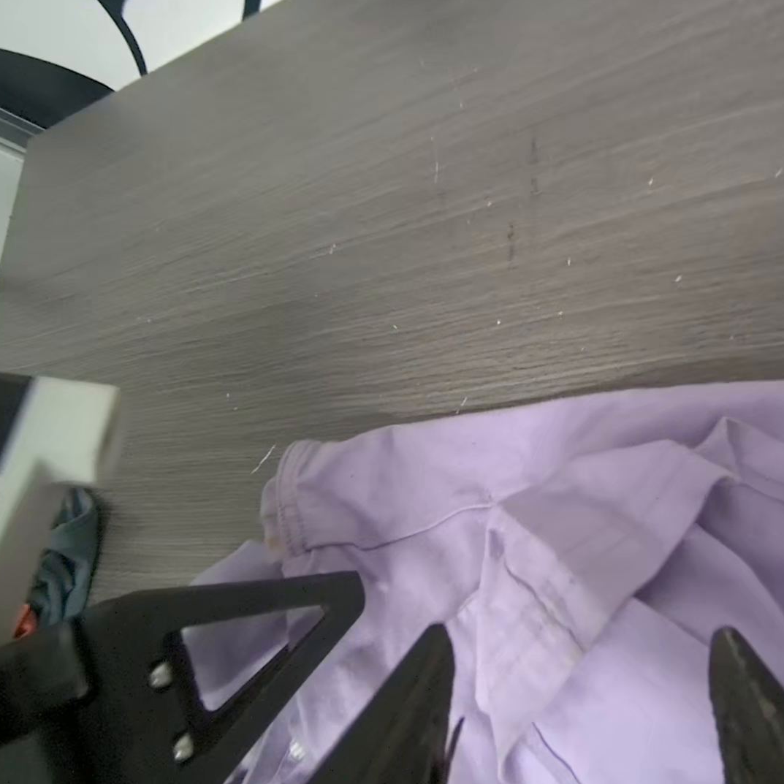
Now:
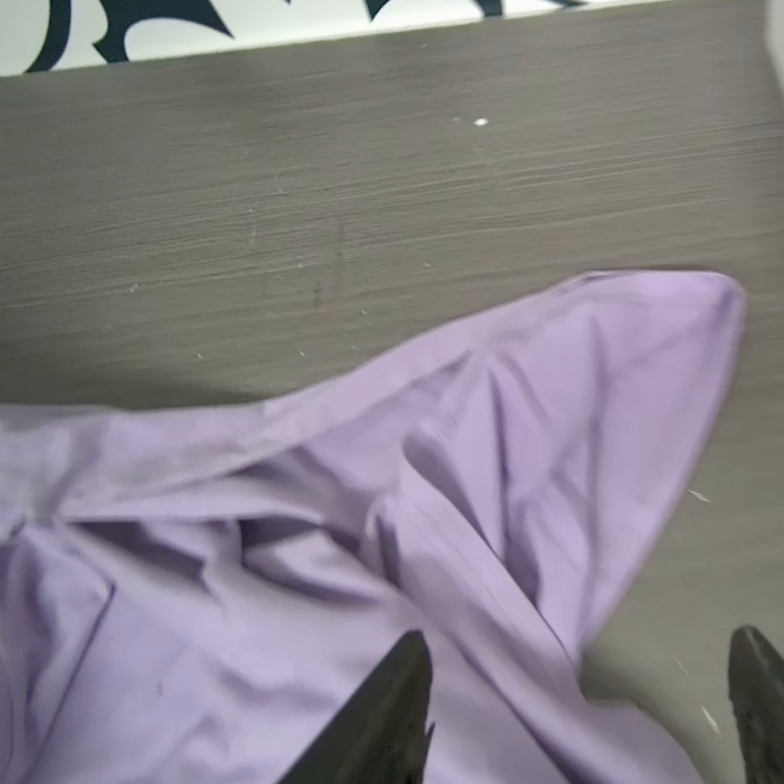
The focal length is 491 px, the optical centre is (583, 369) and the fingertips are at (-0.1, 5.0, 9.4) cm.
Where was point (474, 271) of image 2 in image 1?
[722, 183]
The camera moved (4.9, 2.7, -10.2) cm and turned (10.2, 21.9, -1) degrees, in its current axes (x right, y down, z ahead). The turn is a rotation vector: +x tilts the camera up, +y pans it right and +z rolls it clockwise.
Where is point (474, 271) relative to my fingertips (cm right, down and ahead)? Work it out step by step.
Match in image 1: (722, 183)
Lens distortion: small
Without the rotation = (722, 183) rotated by (-10.2, -21.9, 1) degrees = (530, 283)
Parallax in x = 530 - 474 = 56 px
Pixels from centre = 530 - 583 = -53 px
Depth = (focal length * move right - pixels from centre * move ahead) / parallax = (491 * 4.9 - (-53) * (-10.2)) / 56 = (2405.9 - 540.6) / 56 = 1865.3 / 56 = 33.3 cm
Right of the camera: about -7.4 cm
Down from the camera: about -6.3 cm
Offset = (right, down, depth) - fingertips = (-7.4, -6.3, 33.3) - (-0.1, 5.0, 9.4) = (-7.3, -11.3, 23.9) cm
Between the fingers? no
